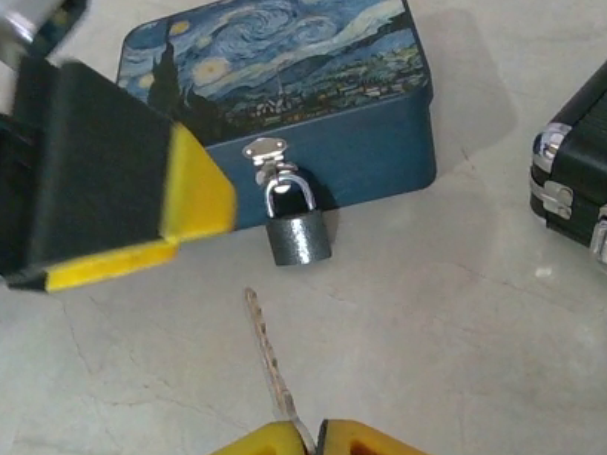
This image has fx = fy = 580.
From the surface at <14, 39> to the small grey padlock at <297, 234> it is 160mm.
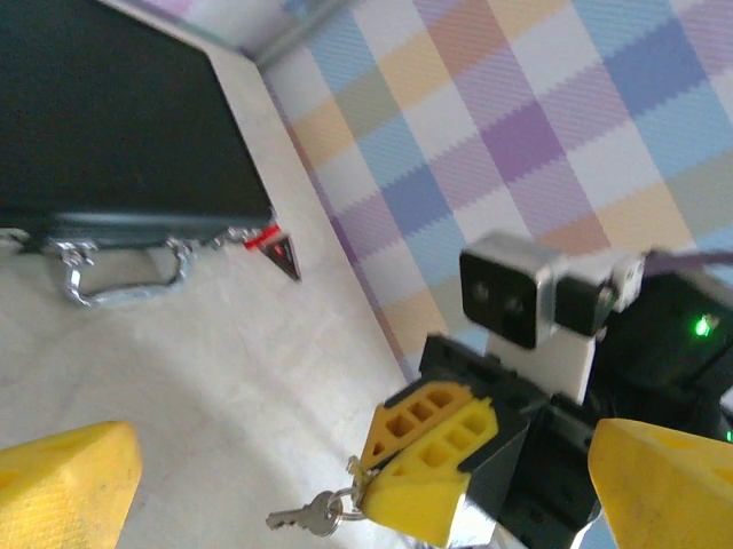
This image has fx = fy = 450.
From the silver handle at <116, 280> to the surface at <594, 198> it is 591mm.
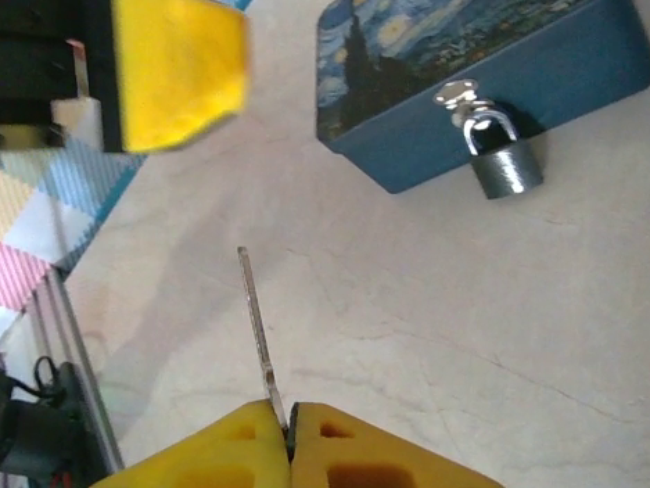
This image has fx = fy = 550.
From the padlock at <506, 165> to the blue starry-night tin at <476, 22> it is 76mm.
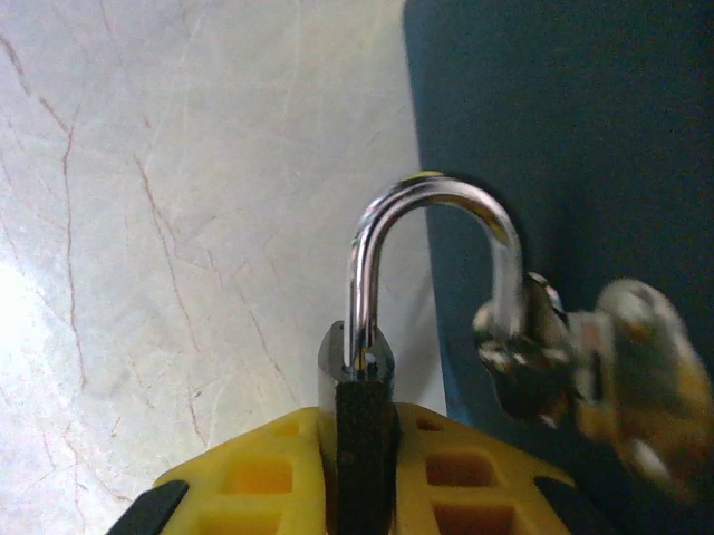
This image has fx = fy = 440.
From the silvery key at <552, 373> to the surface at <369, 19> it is 97mm.
